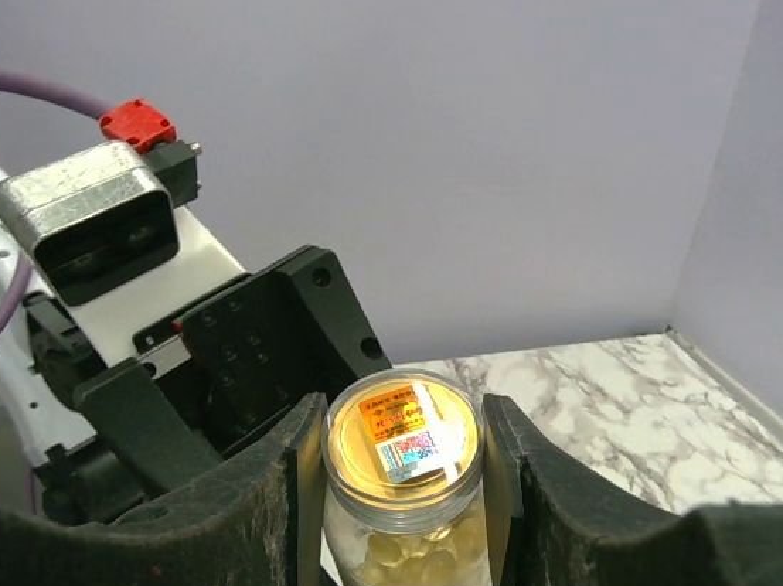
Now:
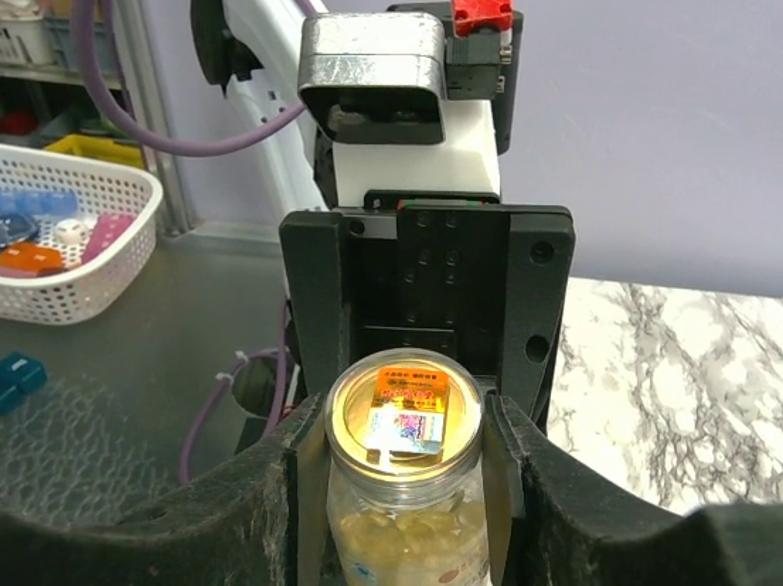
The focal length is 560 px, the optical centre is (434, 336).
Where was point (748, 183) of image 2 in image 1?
[532, 243]
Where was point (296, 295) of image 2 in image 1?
moved
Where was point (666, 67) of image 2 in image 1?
[419, 155]
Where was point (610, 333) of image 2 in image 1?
hidden
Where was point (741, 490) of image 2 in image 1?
hidden
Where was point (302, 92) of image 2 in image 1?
moved
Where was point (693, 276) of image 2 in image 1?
[514, 338]
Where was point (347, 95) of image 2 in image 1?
moved
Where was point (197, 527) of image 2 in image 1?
on the gripper
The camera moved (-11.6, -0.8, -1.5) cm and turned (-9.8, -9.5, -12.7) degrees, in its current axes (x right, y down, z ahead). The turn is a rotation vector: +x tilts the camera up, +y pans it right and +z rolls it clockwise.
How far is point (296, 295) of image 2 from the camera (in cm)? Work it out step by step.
Match in image 1: it moved, so can't triangulate
Estimated depth ≈ 19.5 cm
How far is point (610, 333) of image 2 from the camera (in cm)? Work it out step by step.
Match in image 1: hidden, so can't triangulate
Estimated depth ≈ 72.4 cm
